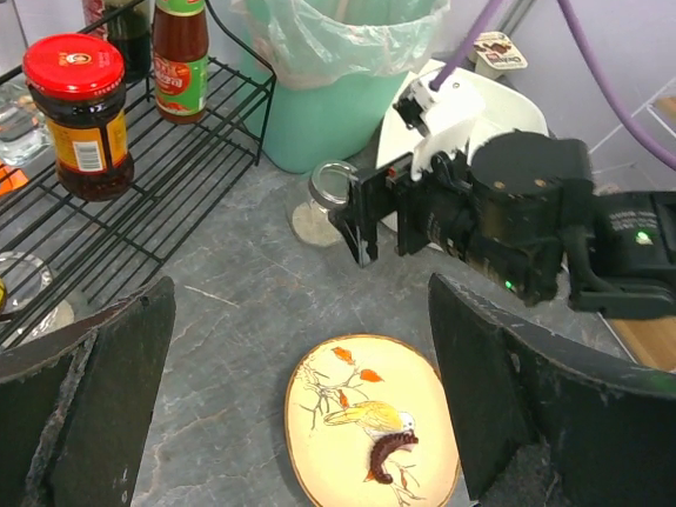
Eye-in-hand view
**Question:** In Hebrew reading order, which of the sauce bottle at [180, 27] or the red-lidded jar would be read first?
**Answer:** the sauce bottle

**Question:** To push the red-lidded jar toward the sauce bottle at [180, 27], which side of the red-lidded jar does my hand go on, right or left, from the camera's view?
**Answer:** left

